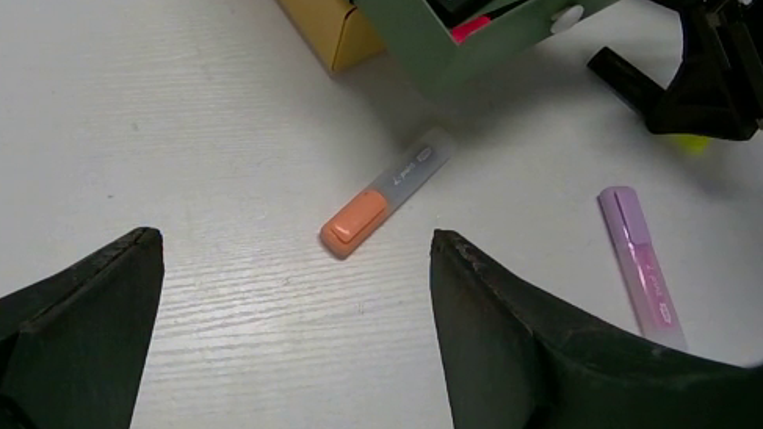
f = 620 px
Along the gripper's pointing direction, the purple marker at (x=621, y=207) lies ahead of the fingertips by 0.167 metres.
The fingertips would draw even with the white knob at (x=569, y=18) after a forward move of 0.220 metres.
Relative to my fingers, the purple marker at (x=621, y=207) is on my right.
With the gripper as reference, the white knob at (x=569, y=18) sits to the right.
To reach the orange-capped highlighter at (x=392, y=190), the hand has to go right.
In this image, the depth of the orange-capped highlighter at (x=392, y=190) is roughly 0.404 metres.
